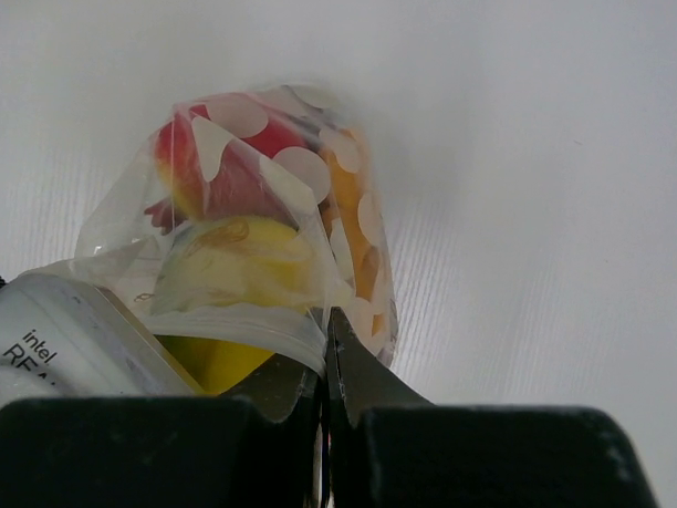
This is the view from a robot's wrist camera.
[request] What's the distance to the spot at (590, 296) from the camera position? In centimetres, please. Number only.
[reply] 33.9
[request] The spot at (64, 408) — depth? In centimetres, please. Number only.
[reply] 3.3
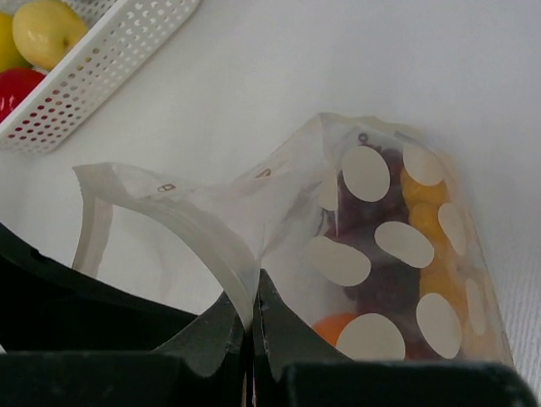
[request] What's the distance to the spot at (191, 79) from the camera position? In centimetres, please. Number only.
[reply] 41.1
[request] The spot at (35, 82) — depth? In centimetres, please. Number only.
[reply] 42.4
